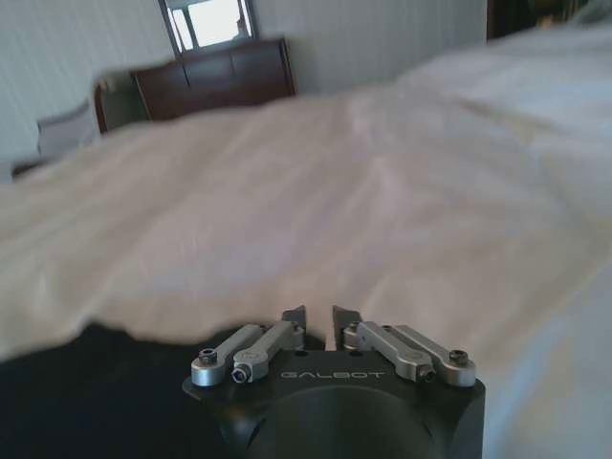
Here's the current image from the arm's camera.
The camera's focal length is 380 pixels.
Input: Which is nearest the camera out of point (48,356) and point (251,152)?
Output: point (48,356)
Input: i need the depth for the dark cloth at pixel (86,382)
Output: 22.4 cm
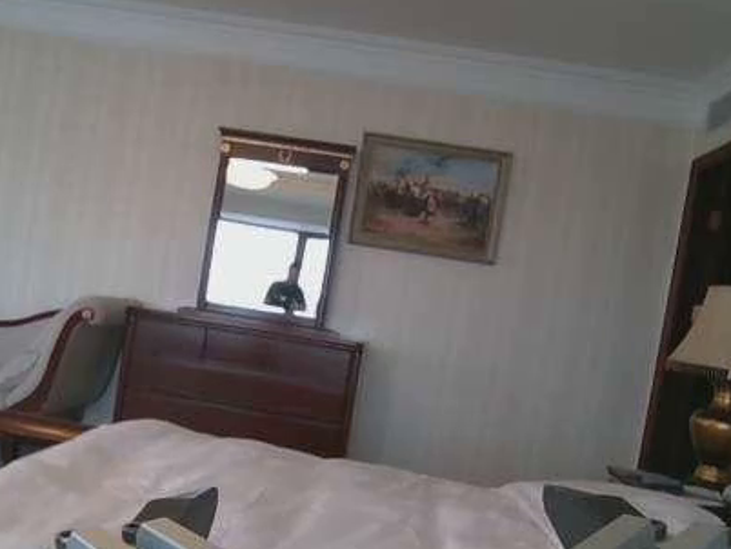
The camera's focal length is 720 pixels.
Input: i need the depth for point (240,180)
Output: 374.7 cm
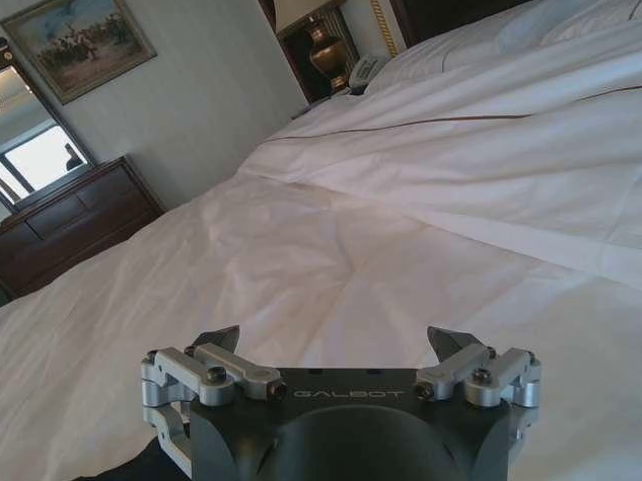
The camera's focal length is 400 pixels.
Input: i need the depth for the white duvet at pixel (402,229)
Output: 58.1 cm
